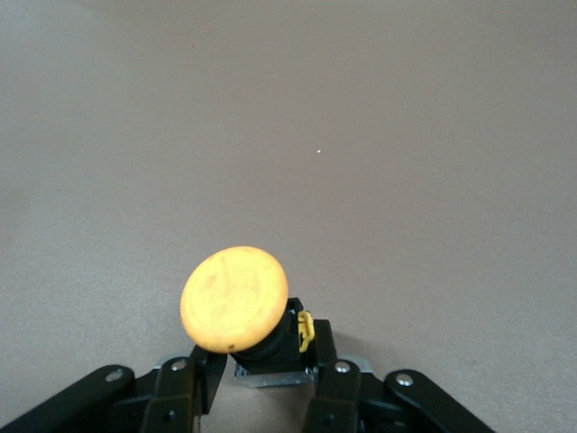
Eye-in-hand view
1. Identify whichever of the button located at [235, 298] and pixel [280, 225] lies farther from the camera.
pixel [280, 225]
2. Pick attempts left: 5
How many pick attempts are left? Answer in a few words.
5 pick attempts
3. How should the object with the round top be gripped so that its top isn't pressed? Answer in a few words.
By the sides of its base
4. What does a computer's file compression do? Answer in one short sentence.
It makes files take up less storage space.
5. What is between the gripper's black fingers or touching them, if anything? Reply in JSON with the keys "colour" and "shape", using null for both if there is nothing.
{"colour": "yellow", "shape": "round"}
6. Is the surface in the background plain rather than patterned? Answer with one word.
Yes
